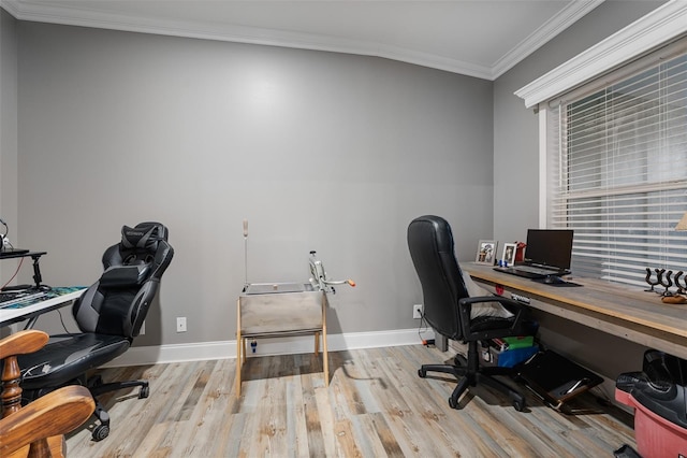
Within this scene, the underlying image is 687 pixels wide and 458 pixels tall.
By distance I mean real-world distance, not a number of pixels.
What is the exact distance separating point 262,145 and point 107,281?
149 centimetres

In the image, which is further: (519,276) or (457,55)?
(457,55)

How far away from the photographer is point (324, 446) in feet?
5.15

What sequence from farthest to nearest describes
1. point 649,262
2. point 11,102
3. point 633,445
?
point 11,102
point 649,262
point 633,445

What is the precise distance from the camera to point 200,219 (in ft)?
8.36

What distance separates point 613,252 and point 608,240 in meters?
0.09

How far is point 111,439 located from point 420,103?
3.32m

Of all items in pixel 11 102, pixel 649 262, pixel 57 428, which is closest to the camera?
pixel 57 428

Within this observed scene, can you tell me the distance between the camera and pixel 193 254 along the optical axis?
8.32 feet

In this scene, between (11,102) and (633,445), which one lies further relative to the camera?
(11,102)

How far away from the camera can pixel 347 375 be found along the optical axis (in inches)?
90.7

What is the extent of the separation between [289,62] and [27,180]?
2252 mm

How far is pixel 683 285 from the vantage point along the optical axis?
1708 millimetres

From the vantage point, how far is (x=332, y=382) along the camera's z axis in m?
2.20

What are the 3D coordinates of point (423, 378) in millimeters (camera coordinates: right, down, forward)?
(591, 1106, 2252)

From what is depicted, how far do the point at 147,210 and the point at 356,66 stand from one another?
7.22 ft

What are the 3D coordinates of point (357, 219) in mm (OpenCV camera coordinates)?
(133, -84, 2801)

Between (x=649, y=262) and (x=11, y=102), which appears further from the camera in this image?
(x=11, y=102)

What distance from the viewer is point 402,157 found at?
2895mm

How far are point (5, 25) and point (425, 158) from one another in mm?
3443

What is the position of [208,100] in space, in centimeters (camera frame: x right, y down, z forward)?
(-113, -108, 256)

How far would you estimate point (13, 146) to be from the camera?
2285 millimetres

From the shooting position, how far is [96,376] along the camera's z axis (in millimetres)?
2023
